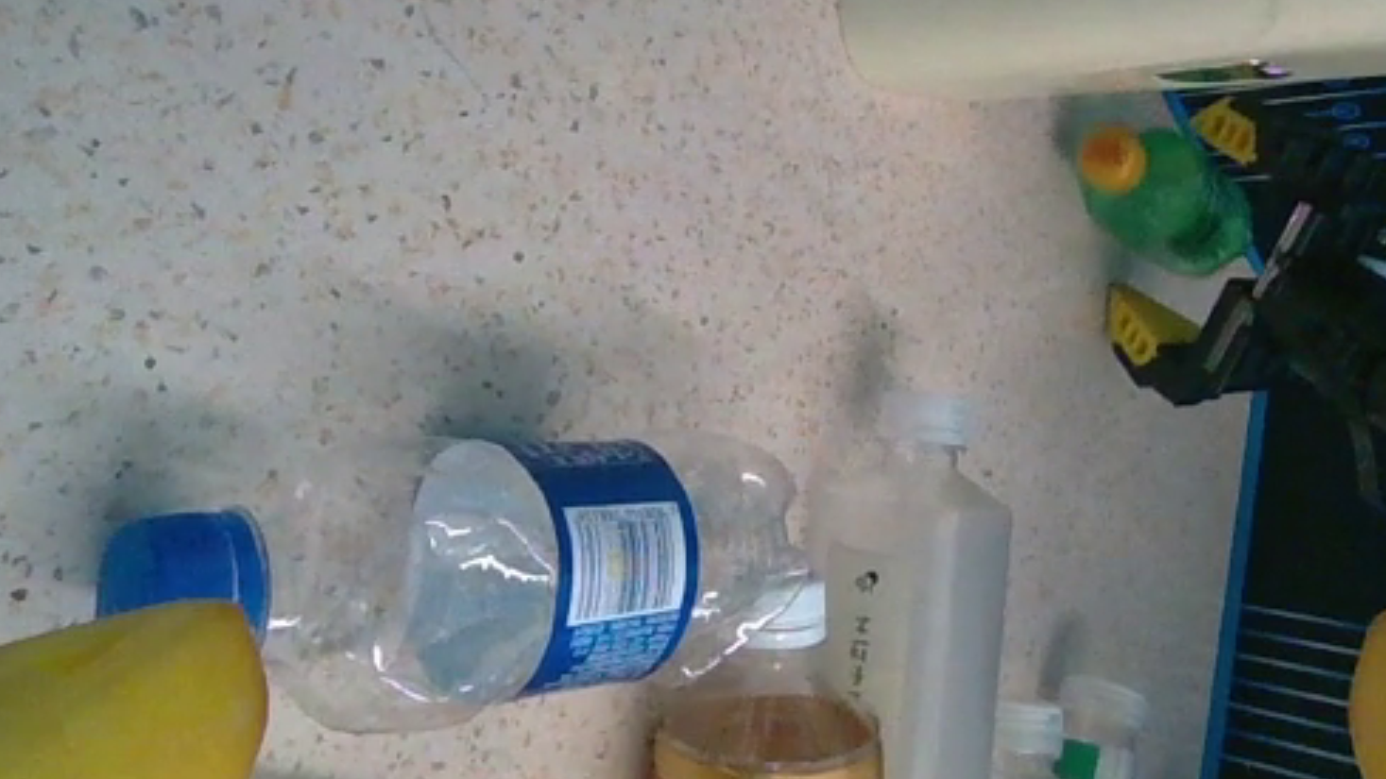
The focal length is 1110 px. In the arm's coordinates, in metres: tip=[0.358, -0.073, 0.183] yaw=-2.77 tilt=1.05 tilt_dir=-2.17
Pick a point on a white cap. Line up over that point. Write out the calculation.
White cap: at (922, 417)
Going straight down, the gripper lands at: (10, 477)
Offset right in the picture ≈ 0.256 m
Offset up in the picture ≈ -0.007 m (as if seen from straight overhead; perspective puts the point's pixel above the landing spot)
Picture right, in the arm's axes = (cos(yaw), sin(yaw)) = (cos(-2.77), sin(-2.77)) = (-0.932, -0.363)
Picture up, in the arm's axes = (-sin(yaw), cos(yaw)) = (0.363, -0.932)
Move = offset right × picture right + offset up × picture up = 0.256 × (-0.932, -0.363) + (-0.007) × (0.363, -0.932) = (-0.241, -0.086) m
Target = tip + move = (0.358, -0.073) + (-0.241, -0.086) = (0.117, -0.159) m
Length of the move = √((-0.241)² + (-0.086)²) = 0.256 m
Lined up before moving (within 0.02 m)? 0.256 ≥ 0.02, so no
